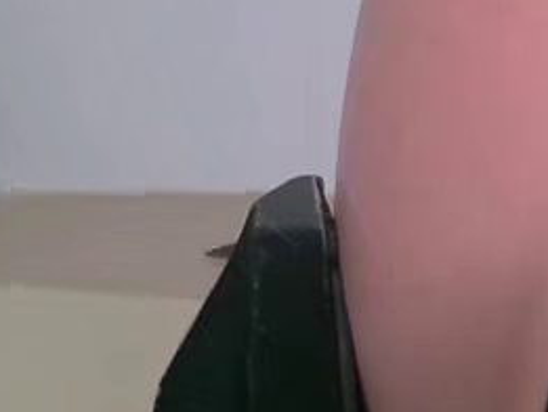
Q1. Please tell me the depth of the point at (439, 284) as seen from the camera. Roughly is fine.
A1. 58 mm

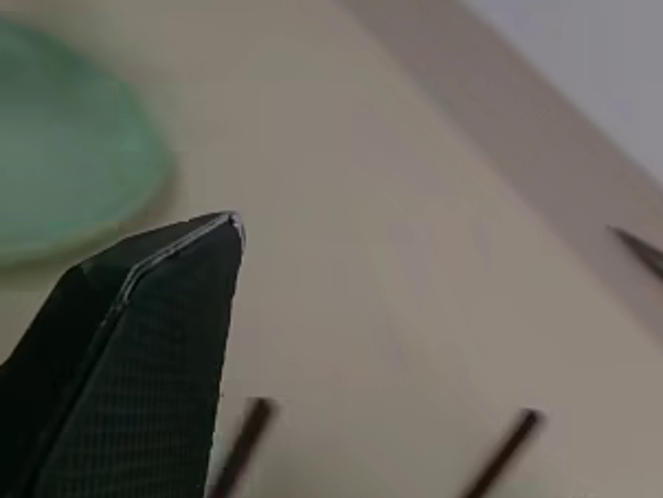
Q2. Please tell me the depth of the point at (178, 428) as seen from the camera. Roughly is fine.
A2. 85 mm

